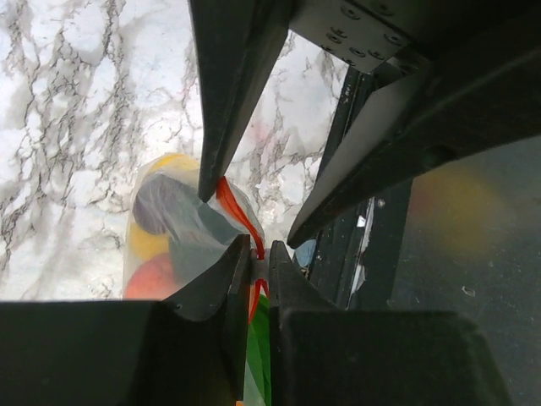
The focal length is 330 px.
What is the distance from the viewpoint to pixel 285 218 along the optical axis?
1.418 feet

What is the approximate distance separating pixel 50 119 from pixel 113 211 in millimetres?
124

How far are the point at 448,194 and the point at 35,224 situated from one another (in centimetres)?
55.7

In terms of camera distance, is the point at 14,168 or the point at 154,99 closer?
the point at 14,168

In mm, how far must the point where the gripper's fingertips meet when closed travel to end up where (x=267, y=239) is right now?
271

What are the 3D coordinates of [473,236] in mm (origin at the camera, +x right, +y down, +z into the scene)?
(320, 47, 522)

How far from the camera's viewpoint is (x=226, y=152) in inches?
4.62

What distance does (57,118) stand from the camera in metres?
0.368

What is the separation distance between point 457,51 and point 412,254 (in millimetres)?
455

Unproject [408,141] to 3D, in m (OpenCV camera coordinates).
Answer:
(0.035, -0.017, 0.085)

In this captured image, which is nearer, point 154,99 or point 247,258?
point 247,258

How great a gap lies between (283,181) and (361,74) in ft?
0.721

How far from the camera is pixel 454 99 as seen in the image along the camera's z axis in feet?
0.225

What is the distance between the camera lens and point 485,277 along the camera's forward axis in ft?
1.693

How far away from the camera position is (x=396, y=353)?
0.030 meters

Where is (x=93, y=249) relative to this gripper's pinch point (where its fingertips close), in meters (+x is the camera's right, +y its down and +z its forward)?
(-0.189, 0.027, 0.209)

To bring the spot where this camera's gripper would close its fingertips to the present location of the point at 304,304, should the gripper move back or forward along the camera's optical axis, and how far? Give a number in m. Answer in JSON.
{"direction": "back", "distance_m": 0.072}

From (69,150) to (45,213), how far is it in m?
0.073

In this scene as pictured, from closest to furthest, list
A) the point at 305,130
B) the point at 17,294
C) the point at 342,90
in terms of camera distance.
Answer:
the point at 17,294
the point at 305,130
the point at 342,90

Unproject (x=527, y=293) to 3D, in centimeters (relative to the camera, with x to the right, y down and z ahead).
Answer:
(41.8, 14.2, 53.7)

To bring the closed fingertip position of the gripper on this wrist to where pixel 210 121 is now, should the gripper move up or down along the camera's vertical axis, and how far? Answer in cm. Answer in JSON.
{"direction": "up", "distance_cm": 4.6}

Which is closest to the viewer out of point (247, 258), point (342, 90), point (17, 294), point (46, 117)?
point (247, 258)

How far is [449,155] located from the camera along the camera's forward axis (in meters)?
0.085

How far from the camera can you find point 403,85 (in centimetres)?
8.9

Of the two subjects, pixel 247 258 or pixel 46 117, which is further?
pixel 46 117

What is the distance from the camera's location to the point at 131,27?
1.347 feet

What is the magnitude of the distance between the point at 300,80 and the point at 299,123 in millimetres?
65
